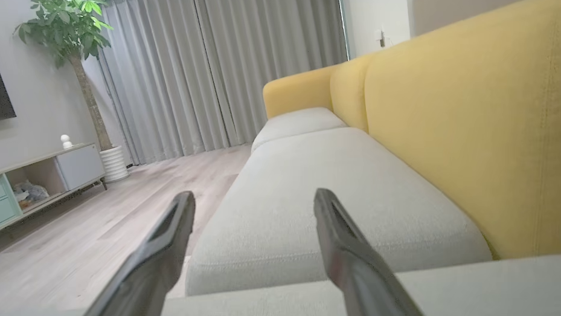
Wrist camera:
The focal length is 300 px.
Query: is the camera less than 5.6 metres away from the surface at (22, 45)
Result: Yes.
Query: I'd like the distance from the camera to the surface at (152, 162). Use m. Number only.
Result: 3.74
Query: need distance the surface at (198, 302) to the surface at (152, 162)
Use m. Number only.
Result: 3.70
